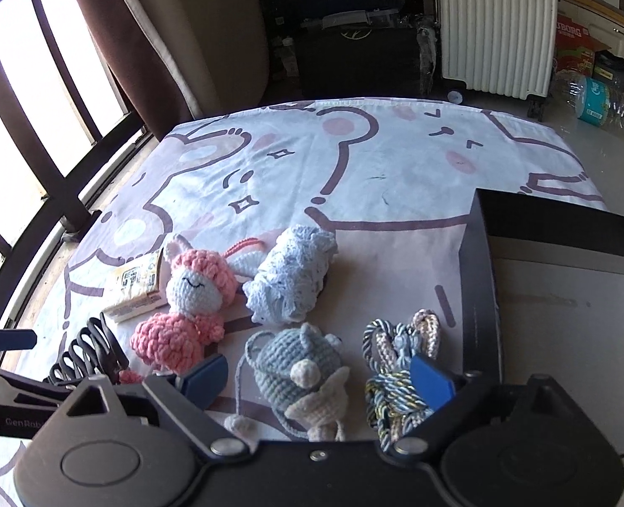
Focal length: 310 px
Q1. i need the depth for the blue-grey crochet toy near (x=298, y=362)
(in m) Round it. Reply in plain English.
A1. The distance from the camera to the blue-grey crochet toy near (x=298, y=362) is 0.15 meters.

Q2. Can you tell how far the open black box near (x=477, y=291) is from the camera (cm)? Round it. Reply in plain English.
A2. The open black box near (x=477, y=291) has a depth from the camera of 17 centimeters.

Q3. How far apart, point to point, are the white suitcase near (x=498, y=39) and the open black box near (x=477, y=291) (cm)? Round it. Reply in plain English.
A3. From the white suitcase near (x=498, y=39) to the open black box near (x=477, y=291) it is 87 centimeters.

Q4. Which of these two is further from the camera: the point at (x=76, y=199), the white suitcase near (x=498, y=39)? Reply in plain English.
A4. Of the point at (x=76, y=199) and the white suitcase near (x=498, y=39), the camera is farther from the white suitcase near (x=498, y=39).

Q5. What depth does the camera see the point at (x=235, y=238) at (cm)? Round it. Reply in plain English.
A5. The z-distance from the camera to the point at (x=235, y=238) is 30 centimeters.

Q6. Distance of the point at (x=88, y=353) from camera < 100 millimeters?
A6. no

